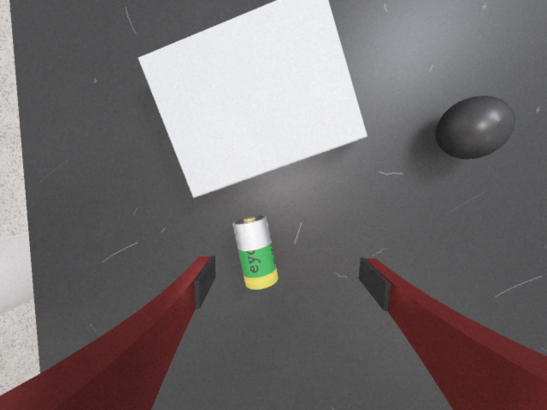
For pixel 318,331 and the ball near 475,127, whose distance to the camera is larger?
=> pixel 318,331
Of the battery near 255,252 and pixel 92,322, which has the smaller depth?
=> battery near 255,252
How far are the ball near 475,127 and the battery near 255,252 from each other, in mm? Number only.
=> 158
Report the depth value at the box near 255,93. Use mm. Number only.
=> 148
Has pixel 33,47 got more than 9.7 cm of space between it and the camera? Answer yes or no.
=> yes
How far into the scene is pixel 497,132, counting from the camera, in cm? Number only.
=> 13.5
